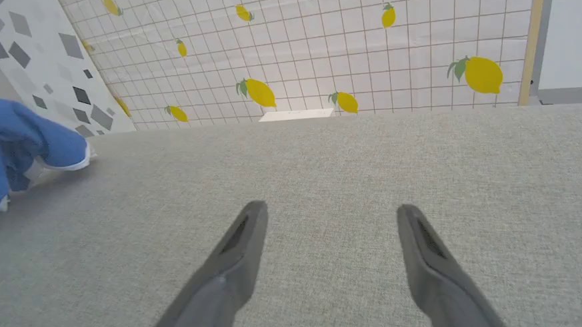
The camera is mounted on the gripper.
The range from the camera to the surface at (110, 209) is 31.5cm.
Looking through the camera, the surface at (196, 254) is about 22.9cm away.
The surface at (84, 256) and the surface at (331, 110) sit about 74.3cm from each other.
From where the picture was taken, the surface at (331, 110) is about 91.9cm away.
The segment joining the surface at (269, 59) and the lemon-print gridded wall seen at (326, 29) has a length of 18.0cm.
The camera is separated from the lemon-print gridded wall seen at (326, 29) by 80.5cm.
